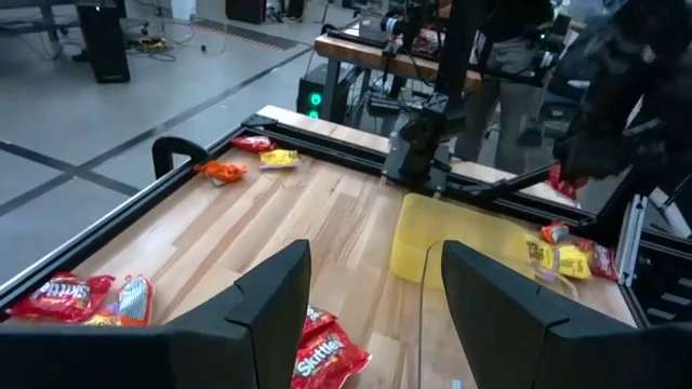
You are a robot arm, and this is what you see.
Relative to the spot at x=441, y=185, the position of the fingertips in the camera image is lower.
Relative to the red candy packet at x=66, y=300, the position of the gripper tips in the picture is higher.
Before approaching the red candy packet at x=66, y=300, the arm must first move 12.2 in to the left and 6.8 in down.
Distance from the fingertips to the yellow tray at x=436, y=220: 16.9 in.
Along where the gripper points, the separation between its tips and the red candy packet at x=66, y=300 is 8.2 in.
